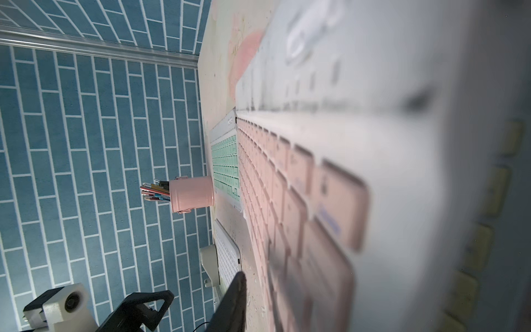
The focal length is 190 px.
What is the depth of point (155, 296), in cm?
28.6
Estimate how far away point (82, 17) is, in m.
0.44
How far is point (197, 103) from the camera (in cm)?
68.0
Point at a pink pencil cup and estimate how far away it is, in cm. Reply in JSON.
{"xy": [190, 191], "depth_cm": 52.8}
